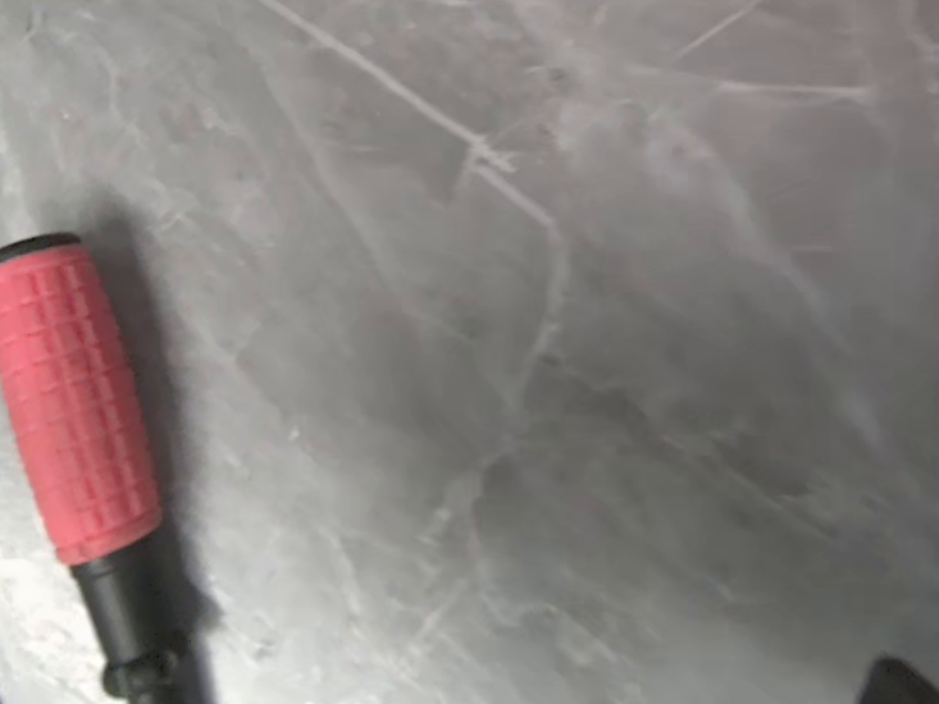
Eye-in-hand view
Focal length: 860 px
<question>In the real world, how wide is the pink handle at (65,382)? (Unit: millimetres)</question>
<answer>That'd be about 23 millimetres.</answer>
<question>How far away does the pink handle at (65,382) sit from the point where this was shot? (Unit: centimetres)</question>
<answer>It's about 15.7 centimetres away.</answer>
